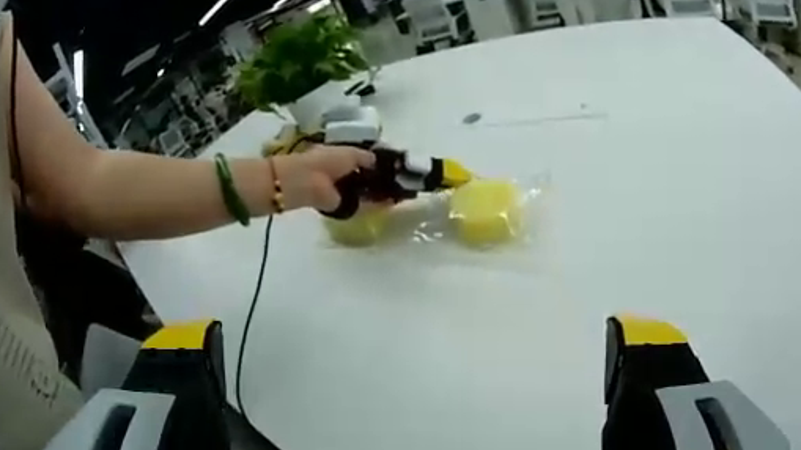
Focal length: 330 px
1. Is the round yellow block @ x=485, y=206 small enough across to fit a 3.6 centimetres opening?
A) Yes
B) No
B
